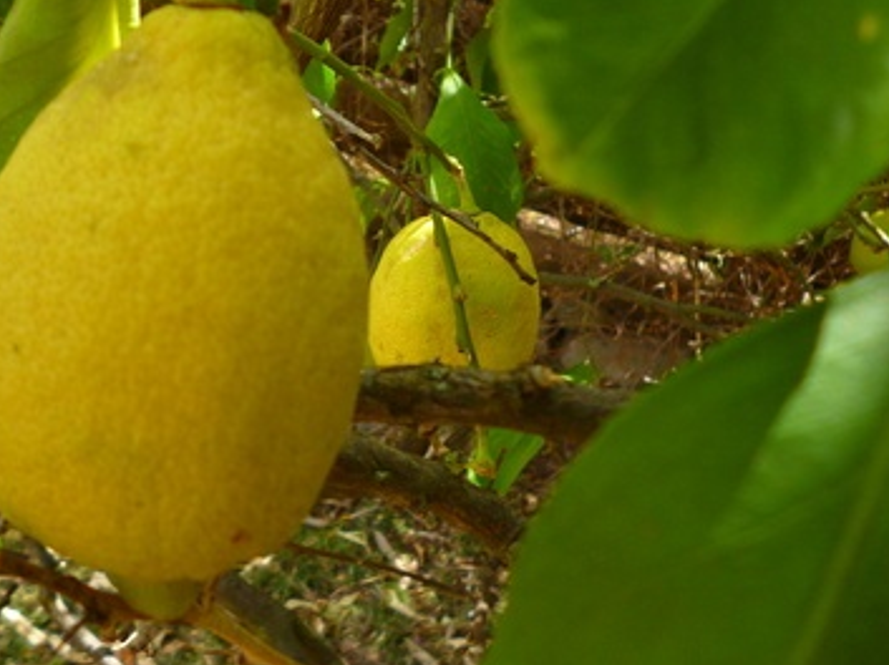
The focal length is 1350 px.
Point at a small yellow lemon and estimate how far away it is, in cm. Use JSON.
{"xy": [169, 311], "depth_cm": 20.8}
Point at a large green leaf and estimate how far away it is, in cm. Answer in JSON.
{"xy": [44, 51], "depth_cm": 25.4}
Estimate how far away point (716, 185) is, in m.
0.19
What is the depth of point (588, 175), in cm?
19.0
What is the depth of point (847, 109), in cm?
19.0
